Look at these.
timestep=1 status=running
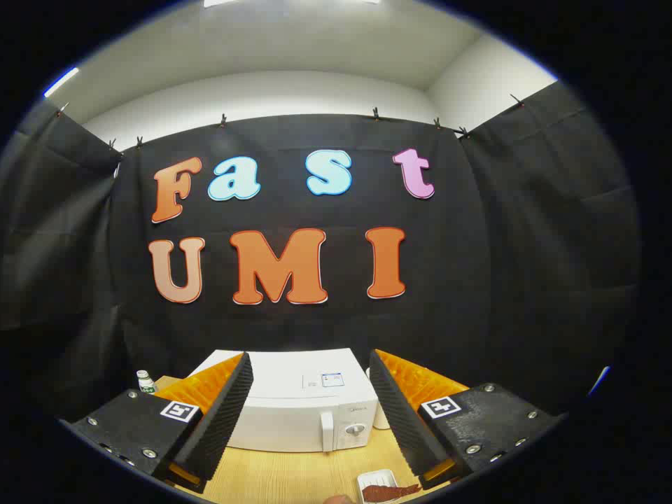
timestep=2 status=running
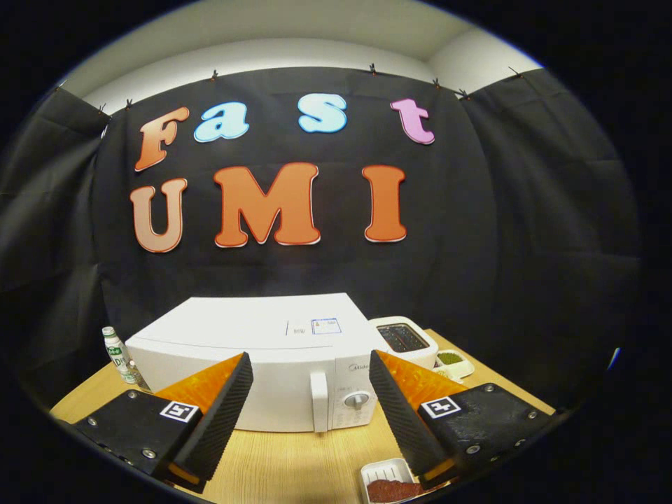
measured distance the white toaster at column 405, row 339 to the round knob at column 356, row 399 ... 19cm
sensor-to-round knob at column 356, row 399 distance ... 27cm
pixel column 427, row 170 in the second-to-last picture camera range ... 90cm
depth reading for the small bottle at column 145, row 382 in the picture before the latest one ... 36cm
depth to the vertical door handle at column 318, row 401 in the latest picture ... 25cm
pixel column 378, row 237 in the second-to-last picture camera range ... 83cm
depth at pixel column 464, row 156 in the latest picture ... 77cm
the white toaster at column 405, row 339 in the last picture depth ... 42cm
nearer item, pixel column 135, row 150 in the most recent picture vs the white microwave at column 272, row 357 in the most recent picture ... the white microwave at column 272, row 357 in the most recent picture
